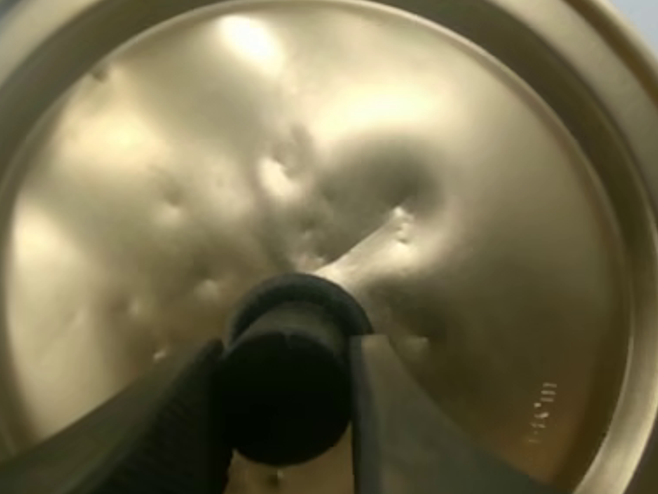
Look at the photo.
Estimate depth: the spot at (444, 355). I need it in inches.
Approximately 6.2 inches.
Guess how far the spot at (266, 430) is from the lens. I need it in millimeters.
Approximately 120 millimeters.
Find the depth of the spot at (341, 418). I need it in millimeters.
Approximately 118 millimeters.
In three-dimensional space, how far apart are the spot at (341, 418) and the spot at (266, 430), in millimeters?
Approximately 13 millimeters.
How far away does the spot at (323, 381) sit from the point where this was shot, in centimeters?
Approximately 11.7 centimeters.
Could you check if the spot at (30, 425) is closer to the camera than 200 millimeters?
Yes.
